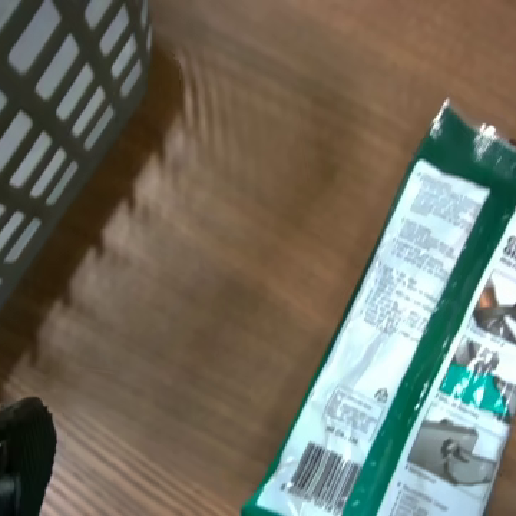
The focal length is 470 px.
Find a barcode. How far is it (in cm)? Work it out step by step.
Location: (323, 479)
Edge pixels: (298, 466), (350, 491)
Span in pixels = √((350 − 298)² + (491 − 466)²) = 58 px
Physical span ≈ 3.4 cm
Depth = focal length × physical span / span in pixels = 470 × 3.4 / 58 = 27.6 cm
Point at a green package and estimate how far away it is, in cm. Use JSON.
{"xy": [390, 452], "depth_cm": 28.0}
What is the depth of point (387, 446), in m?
0.280
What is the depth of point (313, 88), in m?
0.323
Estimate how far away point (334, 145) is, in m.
0.318
